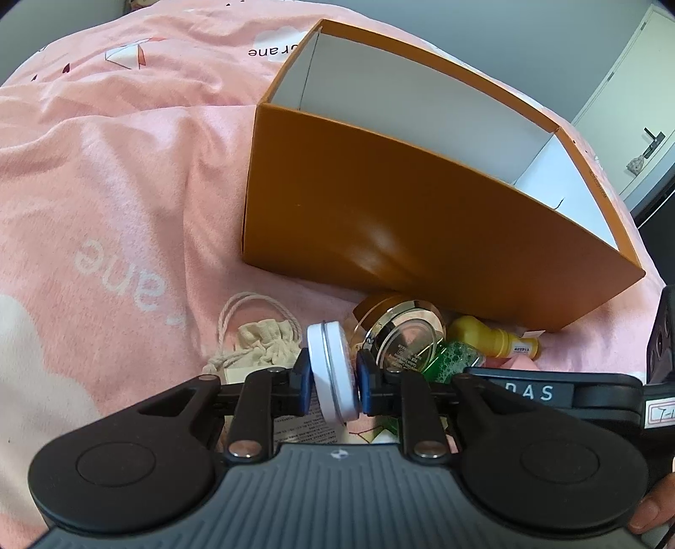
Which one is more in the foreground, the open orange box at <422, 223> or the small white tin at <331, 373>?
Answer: small white tin
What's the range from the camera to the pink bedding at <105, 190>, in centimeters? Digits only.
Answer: 12.2
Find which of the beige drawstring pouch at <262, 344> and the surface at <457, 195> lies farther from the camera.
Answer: beige drawstring pouch at <262, 344>
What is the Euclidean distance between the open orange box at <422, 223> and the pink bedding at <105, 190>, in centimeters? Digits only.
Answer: 16.4
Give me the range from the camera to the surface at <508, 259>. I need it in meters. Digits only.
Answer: 0.171
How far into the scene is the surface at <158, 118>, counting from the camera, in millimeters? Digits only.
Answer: 178
